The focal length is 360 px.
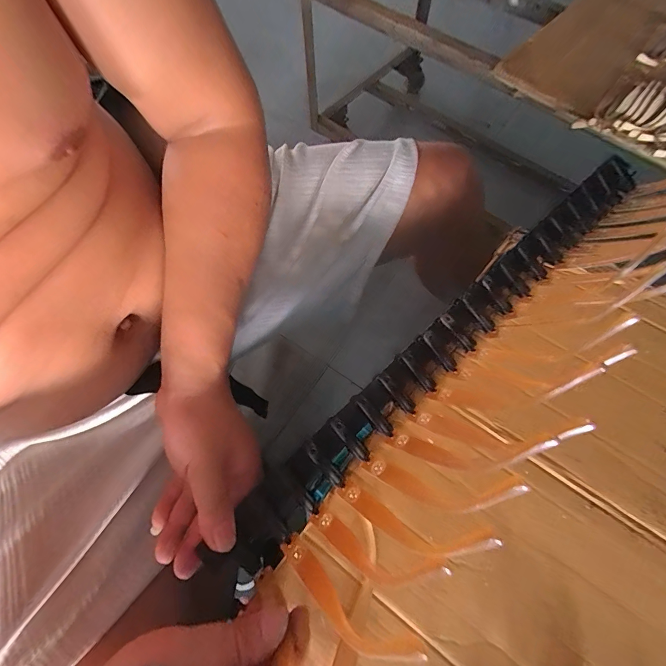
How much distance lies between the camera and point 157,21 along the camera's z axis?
0.208 metres

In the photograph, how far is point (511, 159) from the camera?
892 mm

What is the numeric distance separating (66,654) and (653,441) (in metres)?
0.478

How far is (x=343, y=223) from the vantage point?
42.1cm

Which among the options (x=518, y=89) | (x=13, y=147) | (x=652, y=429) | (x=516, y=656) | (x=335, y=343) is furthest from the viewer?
(x=335, y=343)

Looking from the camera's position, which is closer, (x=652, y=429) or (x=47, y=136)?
(x=47, y=136)

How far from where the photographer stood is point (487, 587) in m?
0.264

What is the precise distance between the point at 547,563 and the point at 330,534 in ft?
0.531

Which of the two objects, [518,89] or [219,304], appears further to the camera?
[518,89]

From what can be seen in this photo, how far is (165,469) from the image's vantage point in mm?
338

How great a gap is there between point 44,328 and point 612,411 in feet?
1.447

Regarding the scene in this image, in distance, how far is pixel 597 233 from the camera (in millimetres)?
382

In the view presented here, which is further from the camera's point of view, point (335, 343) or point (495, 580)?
point (335, 343)

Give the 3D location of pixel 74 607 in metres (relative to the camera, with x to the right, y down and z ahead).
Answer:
(-0.194, 0.205, 0.272)

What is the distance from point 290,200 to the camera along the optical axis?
41.5cm

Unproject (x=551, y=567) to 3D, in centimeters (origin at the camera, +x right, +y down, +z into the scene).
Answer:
(16.0, 17.3, 26.7)

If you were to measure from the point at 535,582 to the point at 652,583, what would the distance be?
0.081 meters

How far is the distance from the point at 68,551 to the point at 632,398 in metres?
0.486

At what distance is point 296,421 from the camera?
80.0 cm

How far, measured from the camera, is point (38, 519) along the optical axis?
294 millimetres

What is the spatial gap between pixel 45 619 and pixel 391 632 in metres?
0.250

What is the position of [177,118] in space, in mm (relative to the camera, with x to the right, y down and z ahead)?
(-114, -157, 266)

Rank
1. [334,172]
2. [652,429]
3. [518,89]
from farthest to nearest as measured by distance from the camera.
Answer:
[518,89] > [334,172] > [652,429]
